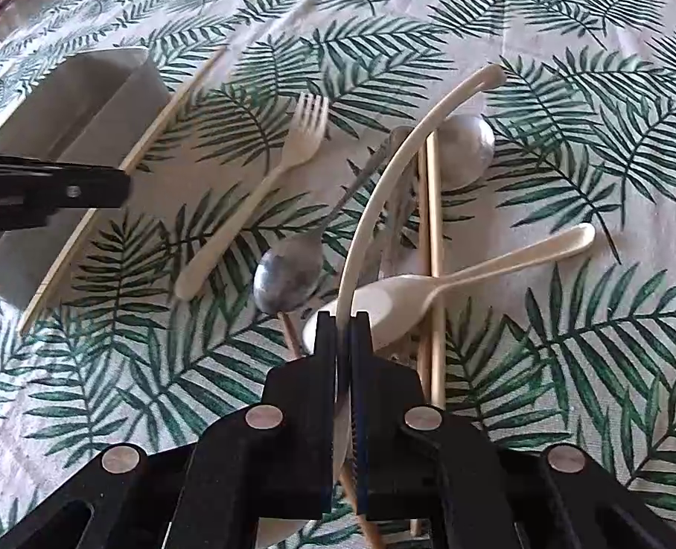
distance the surface at (56, 465) and the surface at (666, 10)
[millimeters]
Answer:
626 mm
What's the z-distance of the surface at (637, 334) from the camera? [millimeters]
Answer:
187 mm
Can you tell how far the surface at (423, 83) is from the camera? [millimeters]
Answer:
303 mm
Depth estimate for the surface at (56, 465), please. [millimeters]
Answer:
196 mm
For the surface at (590, 0) and the surface at (475, 140), whose distance to the camera is larger?
Answer:
The surface at (590, 0)
What's the range from the camera to the surface at (666, 10)? [millimeters]
Answer:
323 mm
